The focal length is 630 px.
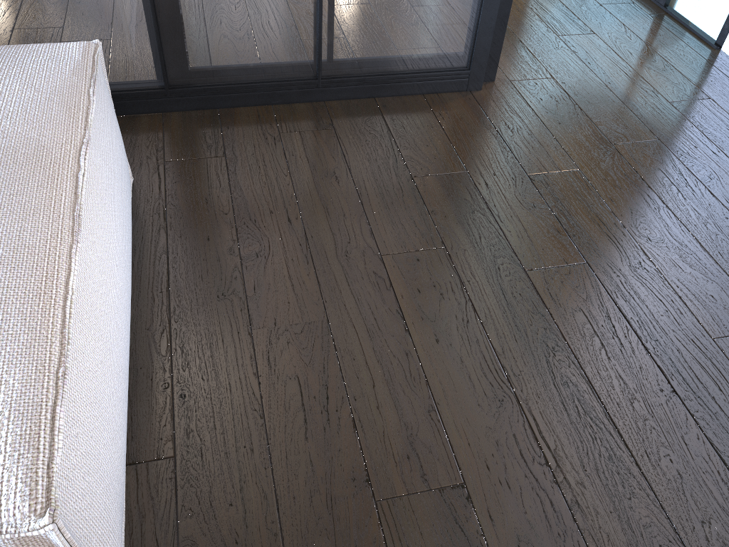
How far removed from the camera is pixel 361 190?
1.54 meters

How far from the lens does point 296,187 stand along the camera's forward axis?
1537 mm

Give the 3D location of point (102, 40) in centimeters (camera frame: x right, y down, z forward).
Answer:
(-65, -59, 157)

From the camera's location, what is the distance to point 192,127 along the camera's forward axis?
1.69 meters

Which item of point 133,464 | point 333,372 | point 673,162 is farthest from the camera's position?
point 673,162

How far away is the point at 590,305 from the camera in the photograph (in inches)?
51.8

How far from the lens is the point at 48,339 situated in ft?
2.43

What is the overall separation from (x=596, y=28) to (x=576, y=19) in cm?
9

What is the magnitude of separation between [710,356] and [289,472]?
0.85 m

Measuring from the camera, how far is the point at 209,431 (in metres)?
1.06

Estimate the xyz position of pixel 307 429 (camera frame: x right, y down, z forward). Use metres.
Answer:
(-0.10, 0.26, 1.07)

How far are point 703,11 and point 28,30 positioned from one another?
2235mm

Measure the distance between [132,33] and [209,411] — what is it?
1022mm

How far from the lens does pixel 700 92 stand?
2000 millimetres

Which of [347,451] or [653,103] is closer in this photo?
[347,451]

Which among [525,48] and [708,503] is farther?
[525,48]

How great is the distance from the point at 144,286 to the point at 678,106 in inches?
64.5

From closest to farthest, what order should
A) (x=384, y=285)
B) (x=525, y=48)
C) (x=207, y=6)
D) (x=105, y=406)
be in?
(x=105, y=406) → (x=384, y=285) → (x=207, y=6) → (x=525, y=48)

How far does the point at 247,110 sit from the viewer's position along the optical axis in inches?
69.5

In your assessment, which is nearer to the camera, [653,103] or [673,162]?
[673,162]

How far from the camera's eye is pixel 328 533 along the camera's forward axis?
0.95 metres

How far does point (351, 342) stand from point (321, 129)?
742 mm

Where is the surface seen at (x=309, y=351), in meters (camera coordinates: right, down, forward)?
(-0.10, 0.14, 1.19)
